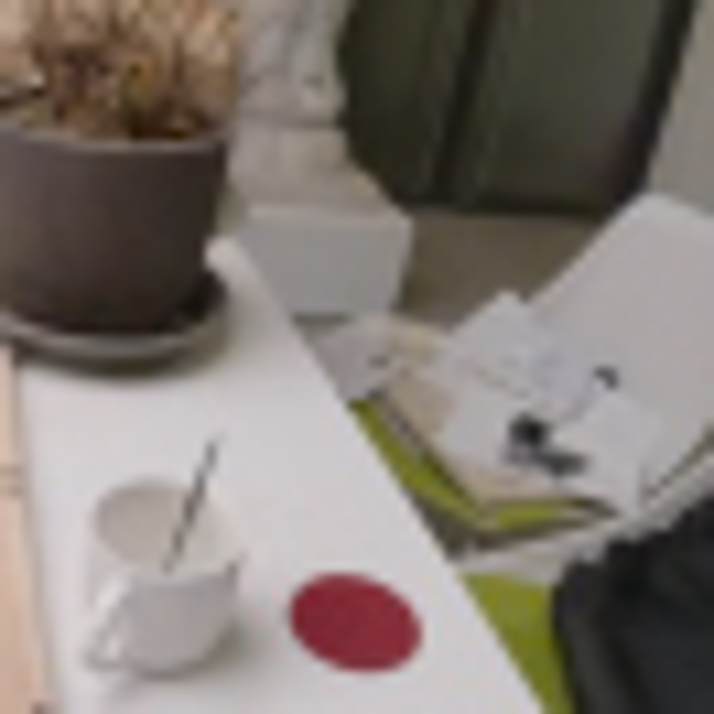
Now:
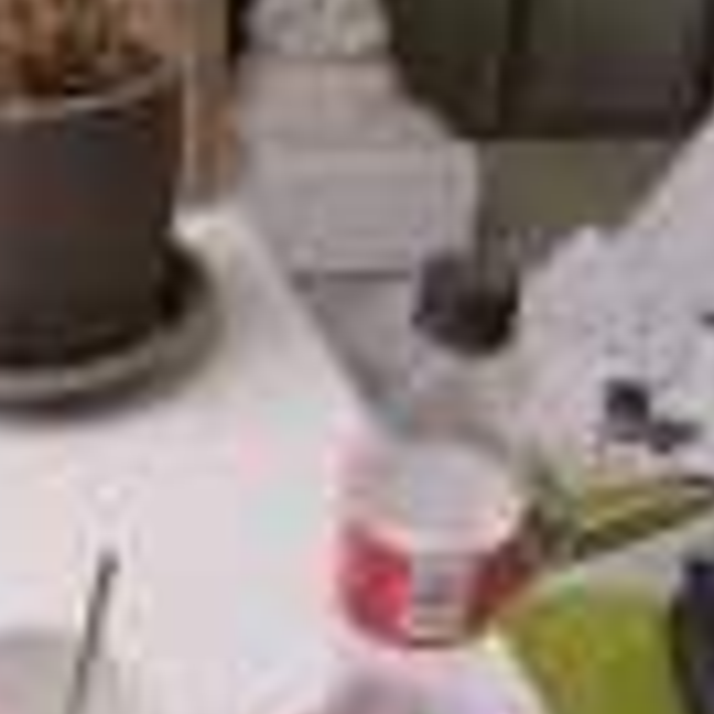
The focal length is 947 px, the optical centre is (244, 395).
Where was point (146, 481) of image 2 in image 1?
[185, 426]
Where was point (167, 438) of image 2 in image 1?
[198, 400]
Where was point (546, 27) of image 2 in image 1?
[486, 110]
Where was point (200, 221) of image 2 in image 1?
[218, 248]
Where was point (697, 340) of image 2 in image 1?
[592, 393]
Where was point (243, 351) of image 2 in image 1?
[249, 348]
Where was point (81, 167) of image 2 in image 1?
[163, 193]
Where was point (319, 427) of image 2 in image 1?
[305, 408]
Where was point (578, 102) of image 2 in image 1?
[507, 183]
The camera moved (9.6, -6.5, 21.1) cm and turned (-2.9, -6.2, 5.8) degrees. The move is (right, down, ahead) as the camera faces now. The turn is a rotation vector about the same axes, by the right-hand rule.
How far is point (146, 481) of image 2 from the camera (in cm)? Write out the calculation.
In image 1: (185, 426)
Lens distortion: small
Without the rotation = (185, 426) rotated by (2.9, 6.2, -5.8) degrees = (288, 379)
Shift in x = 288 - 146 = 142 px
Pixels from centre = 288 - 244 = 44 px
Depth = (focal length * move right - pixels from centre * move ahead) / shift = (947 * 9.6 - 44 * 21.1) / 142 = (9091.2 - 928.4) / 142 = 8162.8 / 142 = 57.5 cm
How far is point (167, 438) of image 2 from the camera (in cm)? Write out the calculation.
In image 1: (198, 400)
Lens distortion: small
Without the rotation = (198, 400) rotated by (2.9, 6.2, -5.8) degrees = (299, 352)
Shift in x = 299 - 167 = 132 px
Pixels from centre = 299 - 244 = 55 px
Depth = (focal length * move right - pixels from centre * move ahead) / shift = (947 * 9.6 - 55 * 21.1) / 132 = (9091.2 - 1160.5) / 132 = 7930.7 / 132 = 60.1 cm
